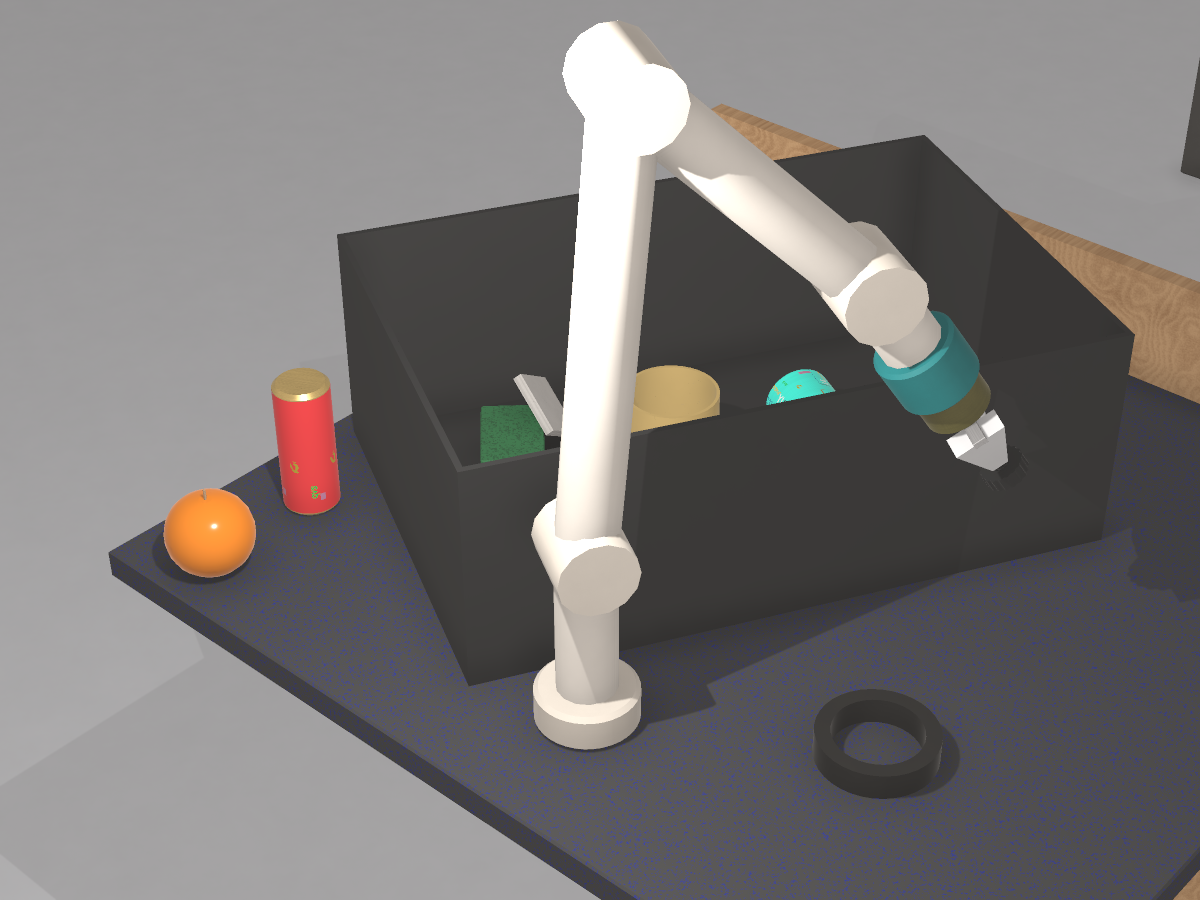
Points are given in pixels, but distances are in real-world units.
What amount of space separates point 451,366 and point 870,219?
1.479 feet

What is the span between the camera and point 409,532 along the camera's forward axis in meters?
1.899

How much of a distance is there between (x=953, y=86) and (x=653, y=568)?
2.835 metres

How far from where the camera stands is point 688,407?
1991mm

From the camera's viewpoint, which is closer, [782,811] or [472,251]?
[782,811]

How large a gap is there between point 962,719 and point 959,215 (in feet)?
1.833

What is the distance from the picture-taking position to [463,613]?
1.734 m

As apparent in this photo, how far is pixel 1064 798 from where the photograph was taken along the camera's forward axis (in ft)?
5.454

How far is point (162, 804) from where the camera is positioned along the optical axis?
2.685 meters

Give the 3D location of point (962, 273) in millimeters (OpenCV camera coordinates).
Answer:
(356, -173, 2084)

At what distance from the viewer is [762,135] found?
7.736ft

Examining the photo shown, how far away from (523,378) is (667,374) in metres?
0.140

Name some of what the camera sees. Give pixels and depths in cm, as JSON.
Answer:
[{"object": "can", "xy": [306, 441], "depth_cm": 191.8}]

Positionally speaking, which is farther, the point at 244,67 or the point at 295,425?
the point at 244,67

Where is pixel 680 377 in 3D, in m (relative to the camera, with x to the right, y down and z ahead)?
(0.075, -0.067, 1.974)

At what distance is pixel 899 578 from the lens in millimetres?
1874

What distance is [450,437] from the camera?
206.8 cm

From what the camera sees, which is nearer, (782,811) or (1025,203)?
(782,811)
